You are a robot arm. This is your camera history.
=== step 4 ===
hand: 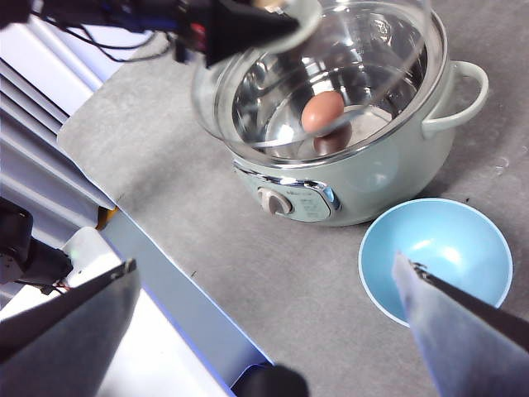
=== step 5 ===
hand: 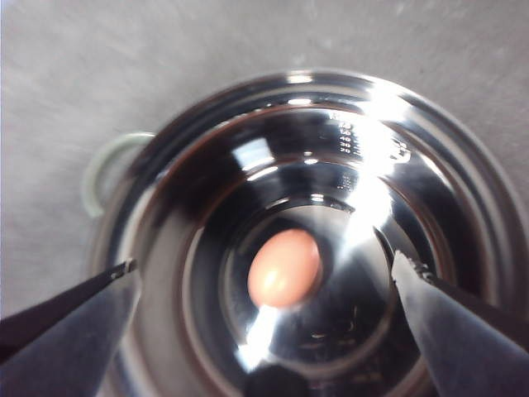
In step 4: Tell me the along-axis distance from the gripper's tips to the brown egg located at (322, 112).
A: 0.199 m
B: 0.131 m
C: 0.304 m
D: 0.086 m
C
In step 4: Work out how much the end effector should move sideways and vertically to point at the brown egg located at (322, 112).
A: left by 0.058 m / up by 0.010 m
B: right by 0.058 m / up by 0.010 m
B
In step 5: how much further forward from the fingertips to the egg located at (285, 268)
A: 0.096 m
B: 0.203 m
A
